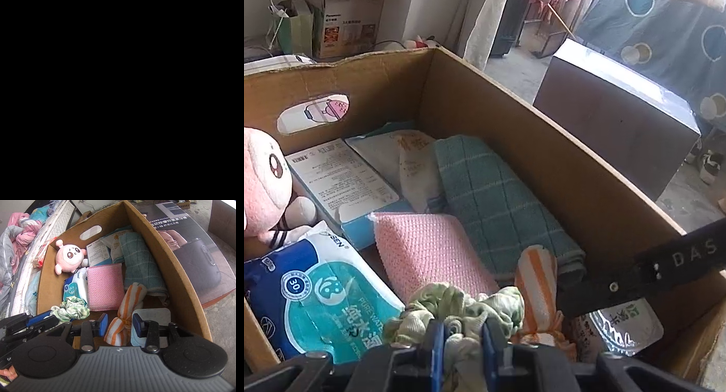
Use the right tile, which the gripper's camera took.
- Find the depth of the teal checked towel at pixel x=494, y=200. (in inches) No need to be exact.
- Approx. 14 in
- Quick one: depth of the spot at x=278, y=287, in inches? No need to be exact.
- Approx. 8 in
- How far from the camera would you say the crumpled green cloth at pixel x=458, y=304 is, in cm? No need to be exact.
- Approx. 14 cm
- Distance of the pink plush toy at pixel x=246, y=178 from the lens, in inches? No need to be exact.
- Approx. 9 in
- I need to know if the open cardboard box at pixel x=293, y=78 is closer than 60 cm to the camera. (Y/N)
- Y
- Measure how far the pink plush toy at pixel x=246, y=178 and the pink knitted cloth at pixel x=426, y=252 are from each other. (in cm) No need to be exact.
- Approx. 14 cm
